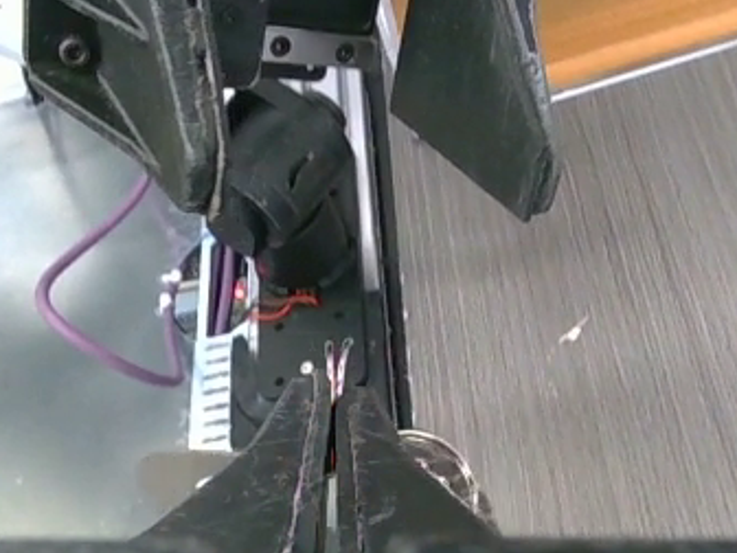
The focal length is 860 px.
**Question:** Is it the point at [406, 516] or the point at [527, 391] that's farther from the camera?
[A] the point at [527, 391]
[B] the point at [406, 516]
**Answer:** [A]

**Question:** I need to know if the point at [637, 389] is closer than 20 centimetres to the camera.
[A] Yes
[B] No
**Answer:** [B]

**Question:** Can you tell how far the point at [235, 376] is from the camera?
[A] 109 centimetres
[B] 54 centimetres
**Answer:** [B]

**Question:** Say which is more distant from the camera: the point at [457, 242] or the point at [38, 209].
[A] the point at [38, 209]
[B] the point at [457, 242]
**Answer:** [A]

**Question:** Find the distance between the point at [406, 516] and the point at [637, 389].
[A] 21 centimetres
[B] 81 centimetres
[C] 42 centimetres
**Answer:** [C]

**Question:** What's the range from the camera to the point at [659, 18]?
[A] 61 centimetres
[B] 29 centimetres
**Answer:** [A]

